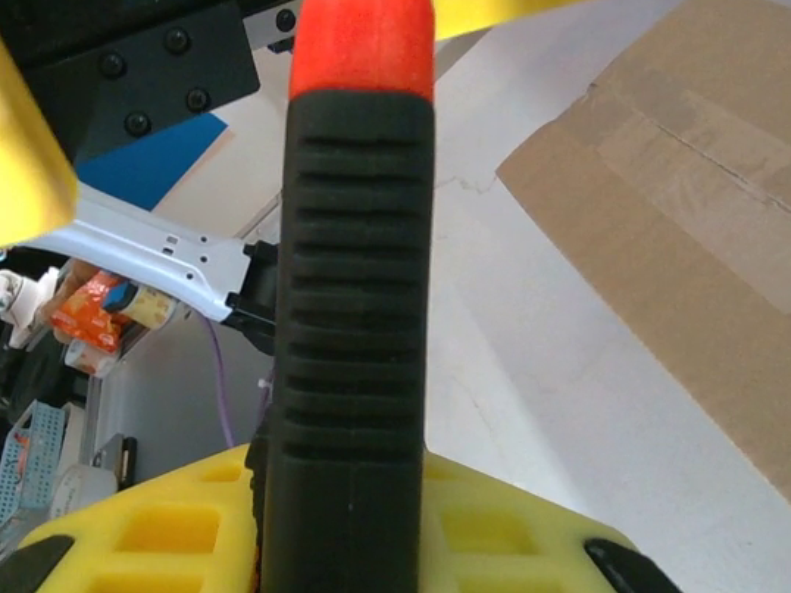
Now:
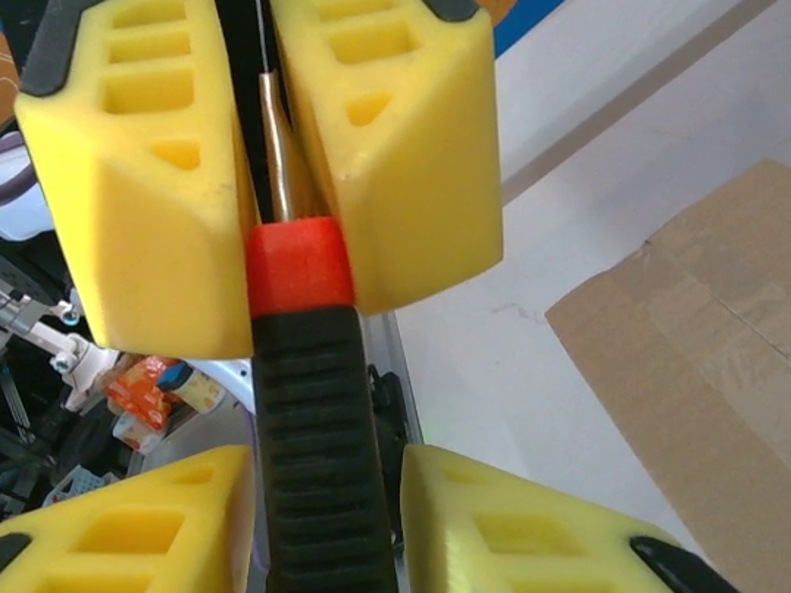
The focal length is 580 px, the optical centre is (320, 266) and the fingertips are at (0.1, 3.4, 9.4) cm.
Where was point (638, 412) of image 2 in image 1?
[596, 251]
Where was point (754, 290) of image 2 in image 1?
[701, 116]
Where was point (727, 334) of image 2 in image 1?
[677, 163]
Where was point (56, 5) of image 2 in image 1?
out of view
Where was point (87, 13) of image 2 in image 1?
out of view
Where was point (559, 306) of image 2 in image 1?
[510, 161]
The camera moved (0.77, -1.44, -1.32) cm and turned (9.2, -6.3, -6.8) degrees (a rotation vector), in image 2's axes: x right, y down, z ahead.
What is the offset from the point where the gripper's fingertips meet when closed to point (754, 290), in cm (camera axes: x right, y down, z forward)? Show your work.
In image 1: (701, 116)
Lens distortion: small
With the camera's turn undone = (701, 116) rotated by (-9.2, 6.3, 6.8) degrees = (800, 256)
Shift in x = 800 - 754 = 46 px
Pixels from centre = 800 - 320 = 480 px
Depth = (focal length * move right - pixels from centre * move ahead) / shift = (580 * 0.77 - 480 * (-1.32)) / 46 = (446.6 - (-633.6)) / 46 = 1080.2 / 46 = 23.5 cm
Right of the camera ~ 17.9 cm
Down from the camera ~ 1.0 cm
Offset = (right, down, depth) - fingertips = (17.9, 1.0, 23.5) - (0.1, 3.4, 9.4) = (17.8, -2.4, 14.1) cm
Between the fingers? no
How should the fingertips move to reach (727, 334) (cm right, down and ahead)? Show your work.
In image 1: (677, 163)
Lens distortion: small
With the camera's turn undone = (677, 163) rotated by (-9.2, 6.3, 6.8) degrees = (772, 302)
Shift in x = 772 - 727 = 45 px
Pixels from centre = 772 - 320 = 452 px
Depth = (focal length * move right - pixels from centre * move ahead) / shift = (580 * 0.77 - 452 * (-1.32)) / 45 = (446.6 - (-596.64)) / 45 = 1043.24 / 45 = 23.2 cm
Right of the camera ~ 16.5 cm
Down from the camera ~ 2.8 cm
Offset = (right, down, depth) - fingertips = (16.5, 2.8, 23.2) - (0.1, 3.4, 9.4) = (16.4, -0.6, 13.8) cm
Between the fingers? no
